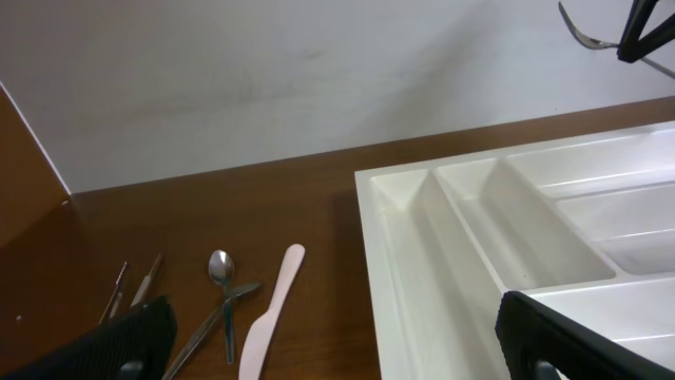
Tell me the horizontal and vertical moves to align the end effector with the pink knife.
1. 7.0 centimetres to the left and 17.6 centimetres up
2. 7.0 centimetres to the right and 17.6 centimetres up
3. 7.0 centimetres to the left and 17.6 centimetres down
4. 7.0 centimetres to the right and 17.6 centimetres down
3
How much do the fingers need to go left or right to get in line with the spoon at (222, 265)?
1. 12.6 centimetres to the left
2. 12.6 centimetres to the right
1
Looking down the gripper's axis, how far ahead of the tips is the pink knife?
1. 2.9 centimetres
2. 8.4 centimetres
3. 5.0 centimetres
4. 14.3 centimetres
4
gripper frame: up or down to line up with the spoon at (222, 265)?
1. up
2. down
2
